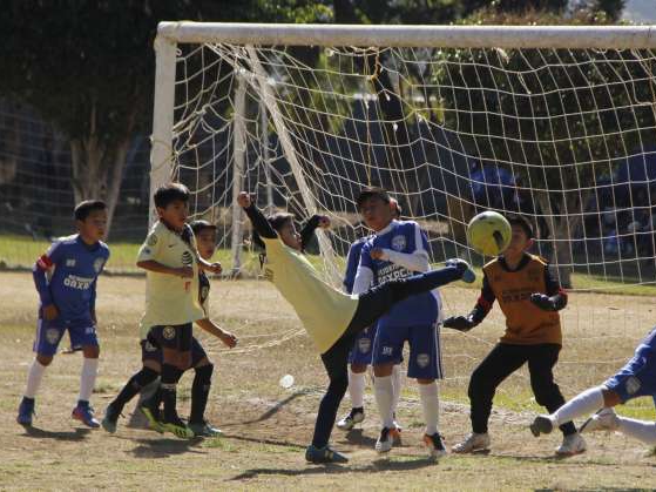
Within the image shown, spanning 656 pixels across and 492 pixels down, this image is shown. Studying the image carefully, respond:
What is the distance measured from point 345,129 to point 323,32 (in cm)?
764

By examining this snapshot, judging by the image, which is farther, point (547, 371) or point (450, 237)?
point (450, 237)

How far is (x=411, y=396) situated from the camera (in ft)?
70.0

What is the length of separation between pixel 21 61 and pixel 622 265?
18057mm

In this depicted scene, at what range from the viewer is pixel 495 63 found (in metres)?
30.6

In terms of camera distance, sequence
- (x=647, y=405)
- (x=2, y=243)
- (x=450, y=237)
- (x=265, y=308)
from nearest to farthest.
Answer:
(x=647, y=405) → (x=450, y=237) → (x=265, y=308) → (x=2, y=243)

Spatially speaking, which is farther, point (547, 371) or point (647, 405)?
point (647, 405)

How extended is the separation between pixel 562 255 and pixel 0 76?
15.8 m

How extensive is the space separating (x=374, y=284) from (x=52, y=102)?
85.5 ft

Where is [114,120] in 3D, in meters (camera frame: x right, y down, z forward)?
(-3.56, -2.10, 44.67)

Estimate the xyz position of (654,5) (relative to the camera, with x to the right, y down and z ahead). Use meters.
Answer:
(9.75, -7.19, 79.84)

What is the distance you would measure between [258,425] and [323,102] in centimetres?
906

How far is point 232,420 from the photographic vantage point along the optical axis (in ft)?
64.8

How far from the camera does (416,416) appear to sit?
65.0 ft

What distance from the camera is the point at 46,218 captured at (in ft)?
199

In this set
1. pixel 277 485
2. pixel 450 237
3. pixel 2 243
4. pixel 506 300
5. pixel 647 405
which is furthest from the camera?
pixel 2 243

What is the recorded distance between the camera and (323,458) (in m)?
15.5

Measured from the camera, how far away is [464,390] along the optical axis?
22.1m

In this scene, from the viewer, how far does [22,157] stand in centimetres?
5845

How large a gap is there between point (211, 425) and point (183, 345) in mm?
1926

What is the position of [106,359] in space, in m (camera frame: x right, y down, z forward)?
(-2.15, 1.10, 25.98)

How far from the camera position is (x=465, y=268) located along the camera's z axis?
15125 millimetres

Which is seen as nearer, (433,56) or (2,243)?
(433,56)
